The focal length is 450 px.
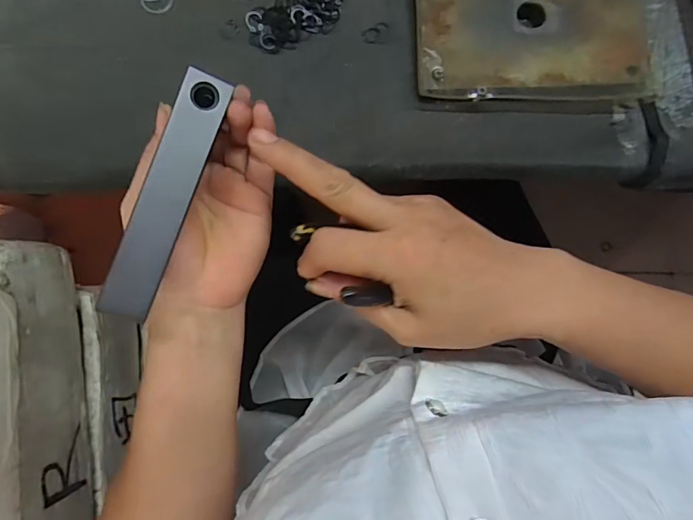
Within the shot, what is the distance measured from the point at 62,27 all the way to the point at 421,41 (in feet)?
0.832

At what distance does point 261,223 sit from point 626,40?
0.280m

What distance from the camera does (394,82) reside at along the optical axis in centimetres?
32.0

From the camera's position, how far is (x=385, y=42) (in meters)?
0.322

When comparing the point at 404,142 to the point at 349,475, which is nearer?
the point at 349,475

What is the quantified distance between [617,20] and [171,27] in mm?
314

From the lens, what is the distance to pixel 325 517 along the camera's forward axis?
19.5cm

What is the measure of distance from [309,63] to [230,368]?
214 millimetres

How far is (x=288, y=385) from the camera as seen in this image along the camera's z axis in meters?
0.400

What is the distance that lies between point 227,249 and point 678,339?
0.250 metres

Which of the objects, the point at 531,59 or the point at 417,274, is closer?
the point at 417,274

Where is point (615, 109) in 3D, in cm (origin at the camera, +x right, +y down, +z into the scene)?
(19.2, -10.7, 32.4)

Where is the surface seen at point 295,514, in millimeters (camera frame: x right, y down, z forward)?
(-22, 111, 201)

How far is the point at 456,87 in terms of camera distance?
0.997 ft

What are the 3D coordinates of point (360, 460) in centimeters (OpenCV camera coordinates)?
(0.7, 9.3, 21.4)

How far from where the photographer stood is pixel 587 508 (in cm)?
18.4

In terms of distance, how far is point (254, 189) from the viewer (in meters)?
0.266

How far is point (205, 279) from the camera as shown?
0.830 feet

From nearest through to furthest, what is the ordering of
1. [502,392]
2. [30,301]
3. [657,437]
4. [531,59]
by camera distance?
[657,437], [502,392], [531,59], [30,301]

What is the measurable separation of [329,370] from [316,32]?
0.271 m

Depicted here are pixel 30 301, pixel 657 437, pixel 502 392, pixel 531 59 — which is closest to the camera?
pixel 657 437

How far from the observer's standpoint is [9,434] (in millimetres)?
294

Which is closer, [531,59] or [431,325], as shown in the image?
[431,325]
